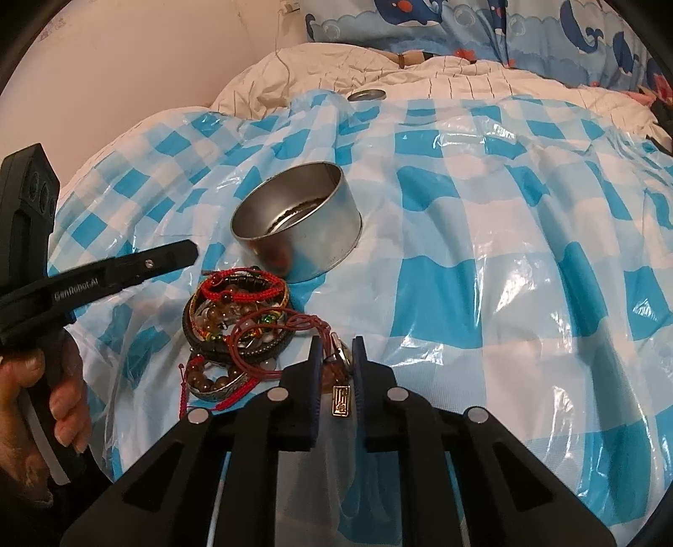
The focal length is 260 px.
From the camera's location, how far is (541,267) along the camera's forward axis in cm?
11.8

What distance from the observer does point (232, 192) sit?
26.7cm

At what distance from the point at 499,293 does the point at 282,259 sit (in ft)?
0.46

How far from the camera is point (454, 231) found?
6.26 inches

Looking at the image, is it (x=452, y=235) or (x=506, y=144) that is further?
(x=506, y=144)

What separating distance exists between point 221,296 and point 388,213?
14.0cm

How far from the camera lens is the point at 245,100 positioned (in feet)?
1.86

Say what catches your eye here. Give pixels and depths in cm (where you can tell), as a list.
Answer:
- tin [299,232]: 16.0 cm
- red cord [278,337]

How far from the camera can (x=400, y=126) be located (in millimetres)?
295

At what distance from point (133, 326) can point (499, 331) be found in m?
0.28

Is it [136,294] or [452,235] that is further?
[136,294]

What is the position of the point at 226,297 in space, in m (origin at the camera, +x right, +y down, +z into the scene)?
(-0.078, 0.011, 0.169)

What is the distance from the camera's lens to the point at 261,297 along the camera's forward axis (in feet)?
0.54

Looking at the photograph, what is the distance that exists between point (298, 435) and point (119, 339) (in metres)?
0.23

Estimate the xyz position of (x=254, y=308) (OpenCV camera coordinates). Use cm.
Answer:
(-5.5, 1.7, 16.3)

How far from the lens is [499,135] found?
0.24 meters

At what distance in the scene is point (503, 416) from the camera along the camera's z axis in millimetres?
88

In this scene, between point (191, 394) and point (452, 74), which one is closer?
point (191, 394)
